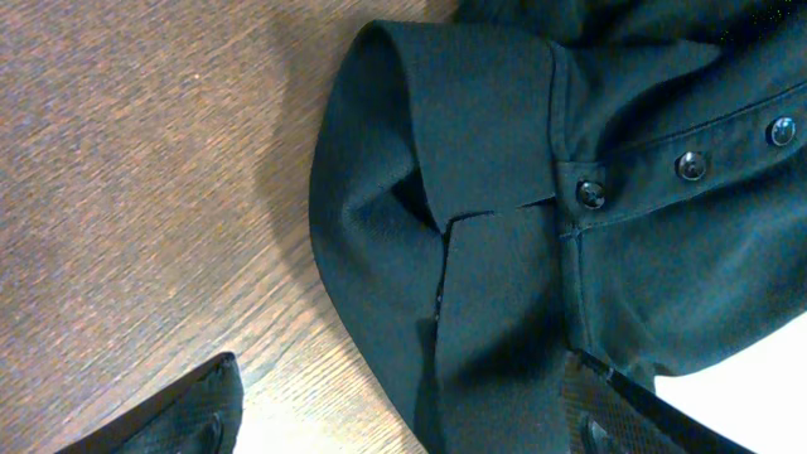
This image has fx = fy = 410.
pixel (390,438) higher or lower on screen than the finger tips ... lower
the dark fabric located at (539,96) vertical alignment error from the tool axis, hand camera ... up: 4.9 centimetres
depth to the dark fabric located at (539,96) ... 15.5 centimetres
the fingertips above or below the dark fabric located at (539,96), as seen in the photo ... below
